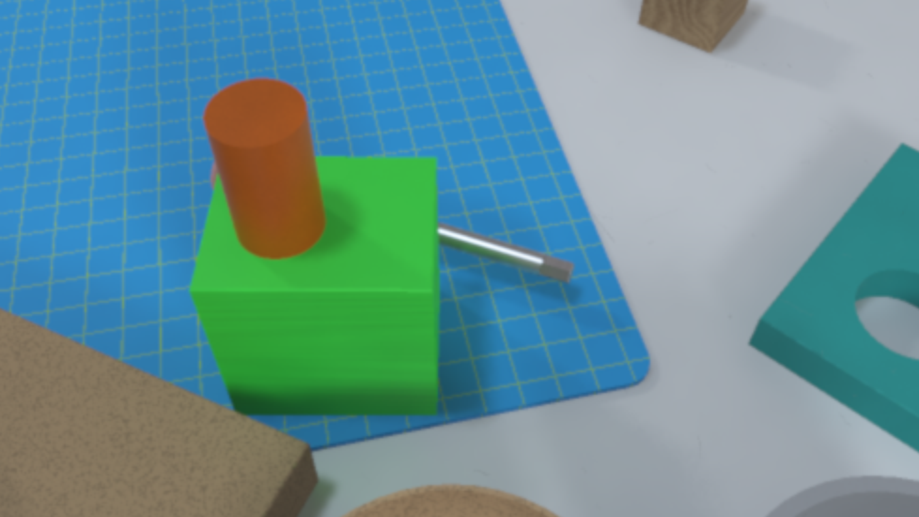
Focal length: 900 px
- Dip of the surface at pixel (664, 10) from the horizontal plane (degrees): 90
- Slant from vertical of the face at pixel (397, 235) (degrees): 90
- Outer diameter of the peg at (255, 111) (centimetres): 2.4
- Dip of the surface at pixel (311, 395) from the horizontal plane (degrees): 90
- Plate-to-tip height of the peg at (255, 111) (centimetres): 4.0
